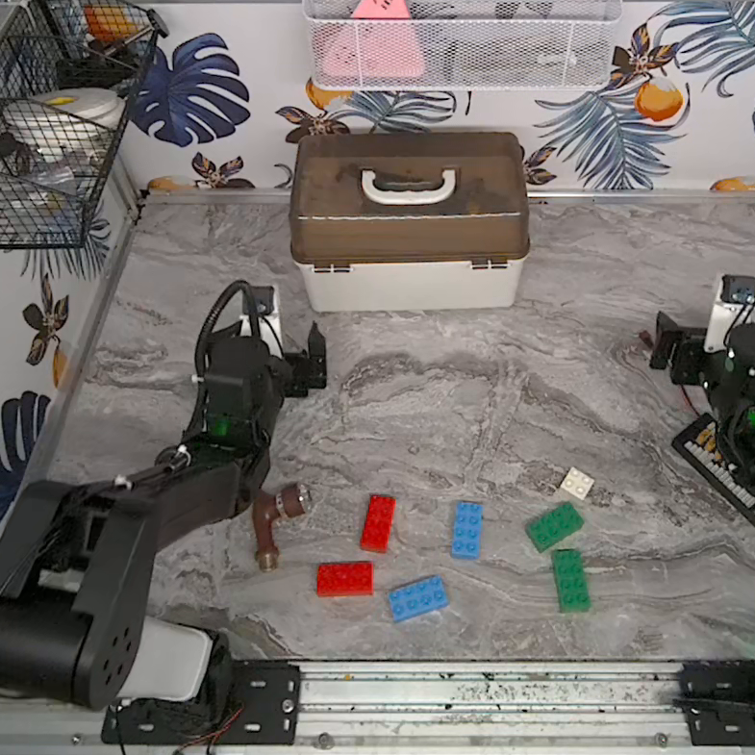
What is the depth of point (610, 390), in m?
1.00
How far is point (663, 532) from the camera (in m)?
0.88
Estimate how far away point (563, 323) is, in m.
1.08
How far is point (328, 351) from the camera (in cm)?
104.4
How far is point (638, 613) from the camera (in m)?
0.82
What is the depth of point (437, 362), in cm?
103.1
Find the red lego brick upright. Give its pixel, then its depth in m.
(380, 509), 0.881 m
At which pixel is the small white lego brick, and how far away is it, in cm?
(576, 482), 90.3 cm
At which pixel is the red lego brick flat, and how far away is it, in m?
(332, 576), 0.832 m
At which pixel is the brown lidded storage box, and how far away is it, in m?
(410, 229), 0.955 m
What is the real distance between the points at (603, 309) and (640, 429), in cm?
20.2
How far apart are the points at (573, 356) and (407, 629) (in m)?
0.43
